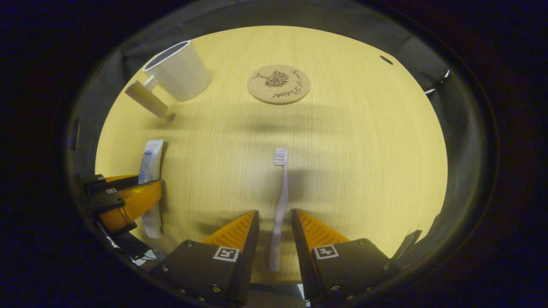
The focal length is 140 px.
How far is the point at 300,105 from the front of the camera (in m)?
0.163

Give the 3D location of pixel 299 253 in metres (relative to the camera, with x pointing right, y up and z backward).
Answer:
(0.020, -0.087, -0.083)

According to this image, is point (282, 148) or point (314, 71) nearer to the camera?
point (282, 148)

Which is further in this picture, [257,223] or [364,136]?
[364,136]

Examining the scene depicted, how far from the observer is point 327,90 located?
0.168 m

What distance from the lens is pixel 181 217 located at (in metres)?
0.138

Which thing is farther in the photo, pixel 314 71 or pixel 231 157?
pixel 314 71

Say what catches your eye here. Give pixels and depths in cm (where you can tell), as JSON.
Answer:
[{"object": "coaster", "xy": [278, 84], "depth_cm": 16.7}, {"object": "toothbrush", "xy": [280, 201], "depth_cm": 13.9}, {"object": "toothpaste", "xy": [152, 160]}, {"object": "cup", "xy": [177, 77], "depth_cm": 10.9}]

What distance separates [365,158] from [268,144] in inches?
4.92

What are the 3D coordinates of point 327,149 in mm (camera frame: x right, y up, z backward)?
(62, 11, -152)

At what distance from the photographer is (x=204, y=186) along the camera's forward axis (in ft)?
0.476

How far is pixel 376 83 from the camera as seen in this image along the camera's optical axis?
6.70 inches

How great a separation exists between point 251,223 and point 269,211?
31 mm

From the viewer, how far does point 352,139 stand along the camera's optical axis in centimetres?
15.4

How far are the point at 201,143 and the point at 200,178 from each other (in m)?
0.048

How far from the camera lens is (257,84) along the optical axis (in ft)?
0.550

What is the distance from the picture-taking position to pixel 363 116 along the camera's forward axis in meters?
0.159

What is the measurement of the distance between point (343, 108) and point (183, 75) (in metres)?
0.221
